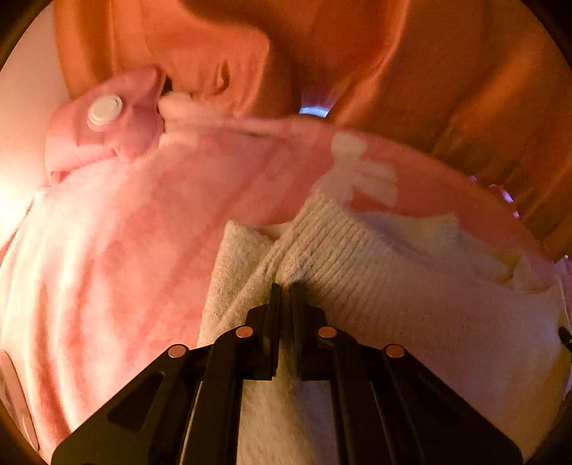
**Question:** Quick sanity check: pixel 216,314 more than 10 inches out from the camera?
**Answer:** Nope

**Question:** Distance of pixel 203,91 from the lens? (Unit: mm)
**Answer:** 194 millimeters

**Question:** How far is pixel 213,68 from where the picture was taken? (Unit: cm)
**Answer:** 17.7 centimeters

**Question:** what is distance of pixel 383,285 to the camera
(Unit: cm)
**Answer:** 11.6 centimeters

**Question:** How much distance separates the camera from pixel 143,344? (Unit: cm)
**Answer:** 11.4 centimeters

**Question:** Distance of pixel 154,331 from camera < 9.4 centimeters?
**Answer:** Nope

